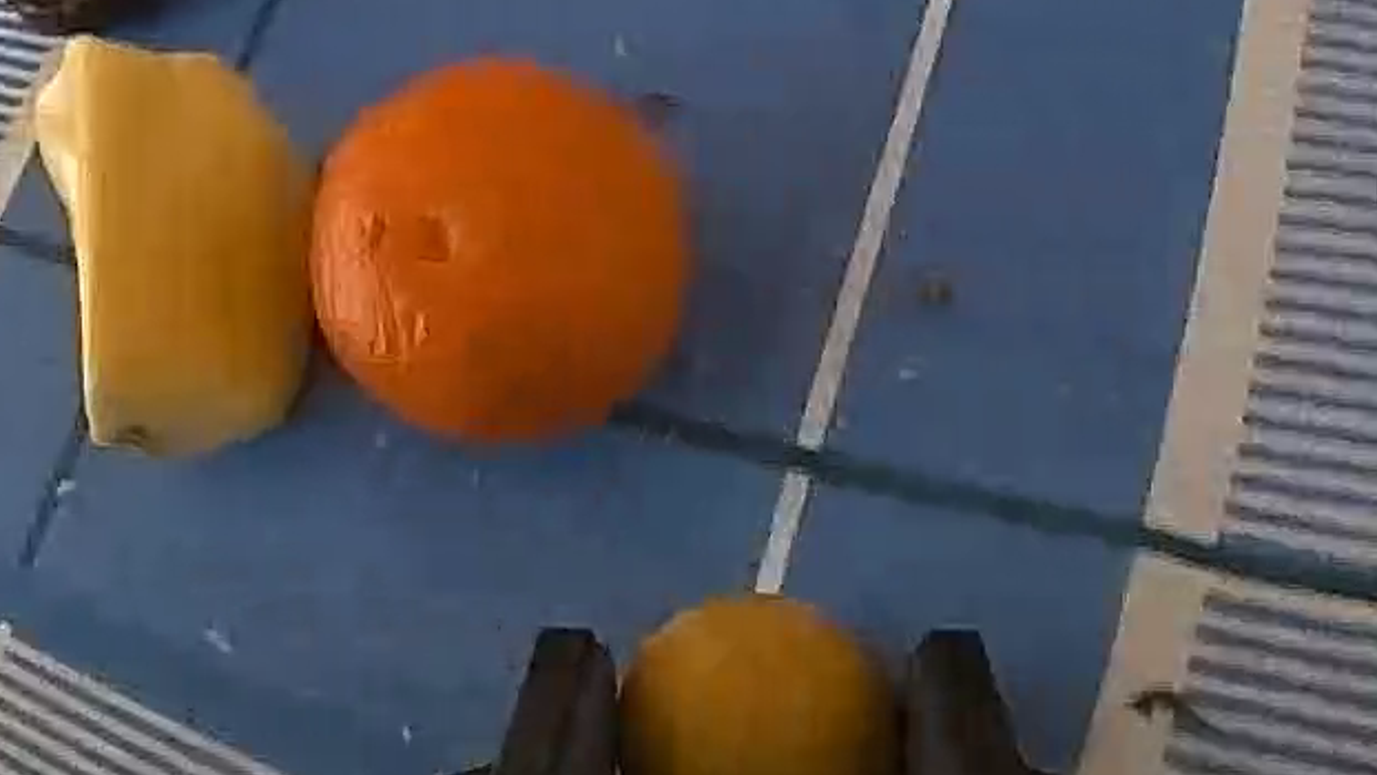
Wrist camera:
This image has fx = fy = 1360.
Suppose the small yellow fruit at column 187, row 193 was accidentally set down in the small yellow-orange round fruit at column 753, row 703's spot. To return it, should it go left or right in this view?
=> Left
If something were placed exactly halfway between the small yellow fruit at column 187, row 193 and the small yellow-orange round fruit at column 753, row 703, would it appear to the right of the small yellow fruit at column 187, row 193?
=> Yes
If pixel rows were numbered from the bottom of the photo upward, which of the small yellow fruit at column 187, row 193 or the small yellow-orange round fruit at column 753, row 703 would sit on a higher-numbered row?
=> The small yellow fruit
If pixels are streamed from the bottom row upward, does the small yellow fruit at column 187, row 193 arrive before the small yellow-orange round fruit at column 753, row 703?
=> No
